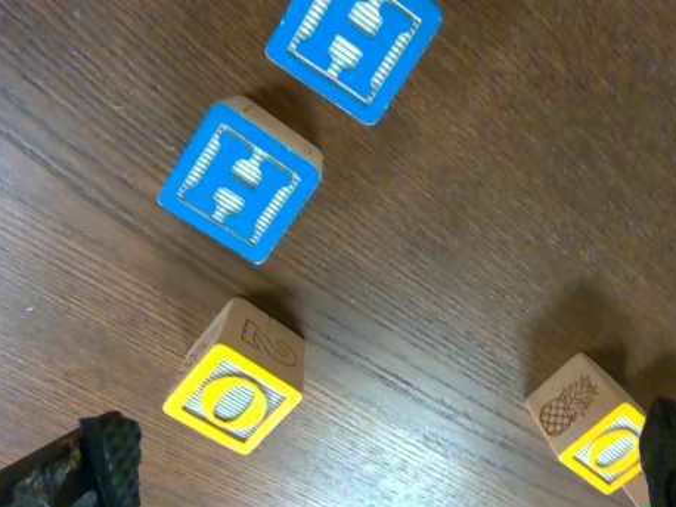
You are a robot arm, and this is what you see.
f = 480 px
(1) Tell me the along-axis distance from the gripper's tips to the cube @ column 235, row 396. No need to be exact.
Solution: ~0.04 meters
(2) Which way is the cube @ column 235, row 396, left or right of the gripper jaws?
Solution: left
